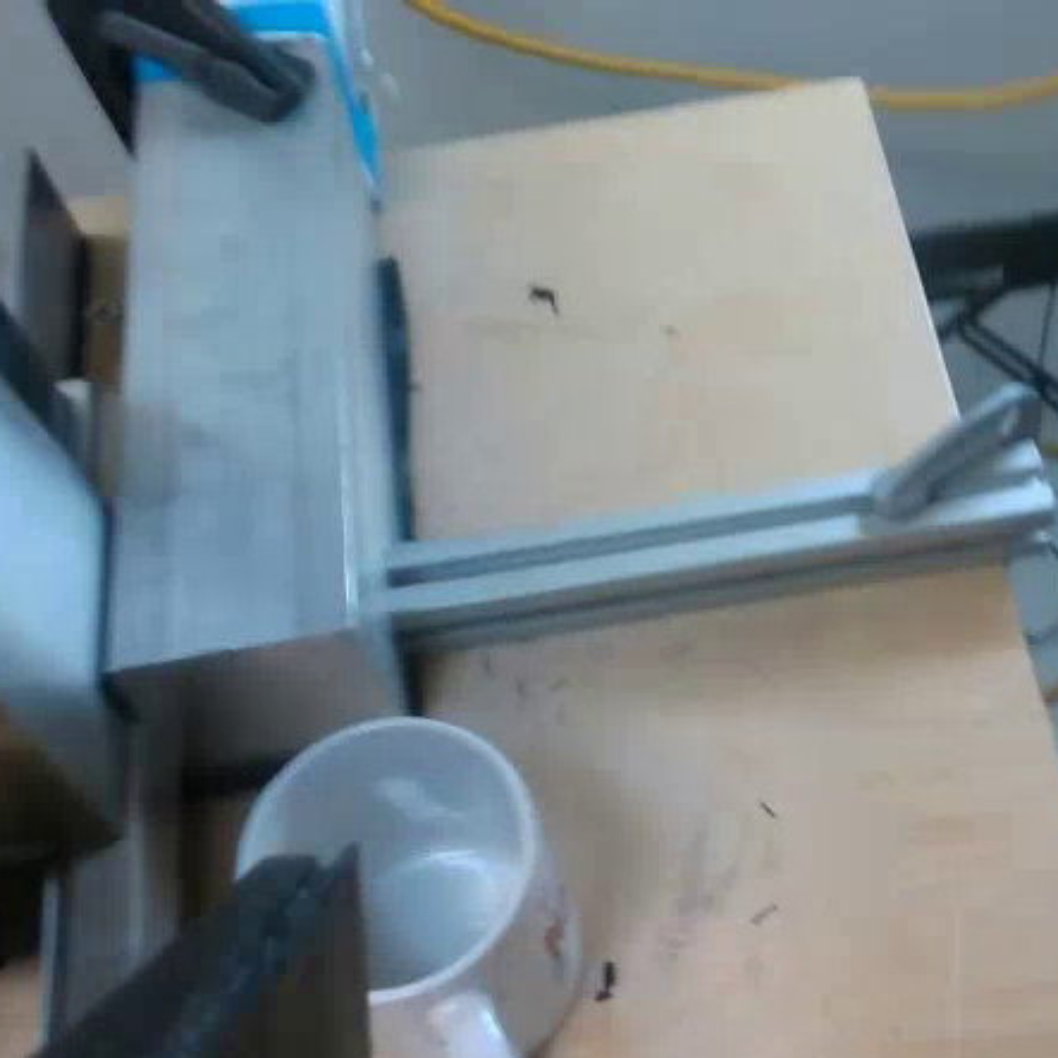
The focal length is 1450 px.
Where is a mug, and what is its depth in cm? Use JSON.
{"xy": [445, 870], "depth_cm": 46.9}
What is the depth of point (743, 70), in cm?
125.6
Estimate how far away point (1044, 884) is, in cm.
46.9
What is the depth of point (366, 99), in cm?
64.3
